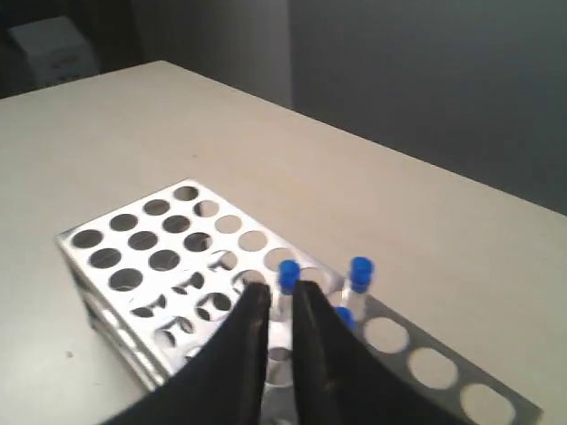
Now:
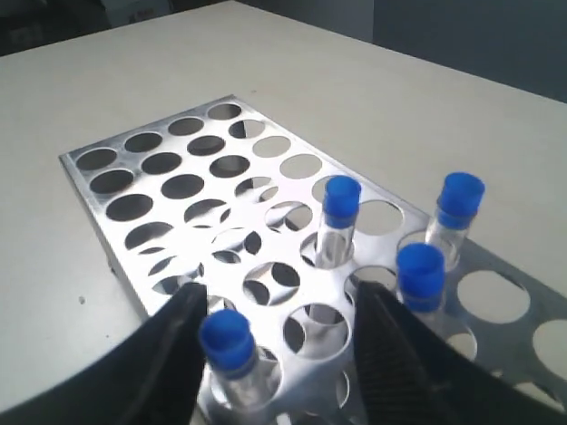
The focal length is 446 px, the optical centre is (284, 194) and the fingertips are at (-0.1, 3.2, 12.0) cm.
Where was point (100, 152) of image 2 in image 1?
[88, 232]
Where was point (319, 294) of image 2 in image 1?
[275, 340]
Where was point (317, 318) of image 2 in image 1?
[274, 358]
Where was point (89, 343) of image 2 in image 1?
[82, 391]
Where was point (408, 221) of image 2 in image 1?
[332, 283]
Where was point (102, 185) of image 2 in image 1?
[98, 261]
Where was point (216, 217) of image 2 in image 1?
[193, 284]
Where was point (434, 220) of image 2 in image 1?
[347, 283]
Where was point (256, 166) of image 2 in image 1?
[218, 241]
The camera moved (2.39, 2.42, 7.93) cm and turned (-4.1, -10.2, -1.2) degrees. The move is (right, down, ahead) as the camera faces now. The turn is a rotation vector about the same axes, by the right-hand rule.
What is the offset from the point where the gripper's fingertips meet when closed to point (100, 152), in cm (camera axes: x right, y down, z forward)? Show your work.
Same point in image 1: (88, 232)
Lens distortion: small
With the camera's turn undone = (88, 232) rotated by (4.1, 10.2, 1.2) degrees = (177, 196)
Disparity in x = 177 - 100 = 77 px
Pixels from centre = 177 - 284 = -107 px
Depth = (focal length · move right - pixels from centre · move ahead) / disparity = (446 · 2.39 - (-107) · 7.93) / 77 = (1065.94 - (-848.51)) / 77 = 1914.45 / 77 = 24.9 cm
Right of the camera = (x - centre x) · depth / focal length = (100 - 284) · 24.9 / 446 = -10.3 cm
Down from the camera = (y - centre y) · depth / focal length = (152 - 194) · 24.9 / 446 = -2.3 cm
Offset = (right, down, depth) - fingertips = (-10.3, -2.3, 24.9) - (-0.1, 3.2, 12.0) = (-10.2, -5.5, 12.9) cm
Between the fingers? no
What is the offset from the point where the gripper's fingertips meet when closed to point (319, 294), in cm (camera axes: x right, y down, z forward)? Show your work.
Same point in image 1: (275, 340)
Lens distortion: small
With the camera's turn undone = (275, 340) rotated by (4.1, 10.2, 1.2) degrees = (352, 307)
Disparity in x = 352 - 319 = 33 px
Pixels from centre = 352 - 284 = 68 px
Depth = (focal length · move right - pixels from centre · move ahead) / disparity = (446 · 2.39 - 68 · 7.93) / 33 = (1065.94 - 539.24) / 33 = 526.7 / 33 = 16.0 cm
Right of the camera = (x - centre x) · depth / focal length = (319 - 284) · 16.0 / 446 = 1.3 cm
Down from the camera = (y - centre y) · depth / focal length = (294 - 194) · 16.0 / 446 = 3.6 cm
Offset = (right, down, depth) - fingertips = (1.3, 3.6, 16.0) - (-0.1, 3.2, 12.0) = (1.4, 0.4, 4.0) cm
Between the fingers? no
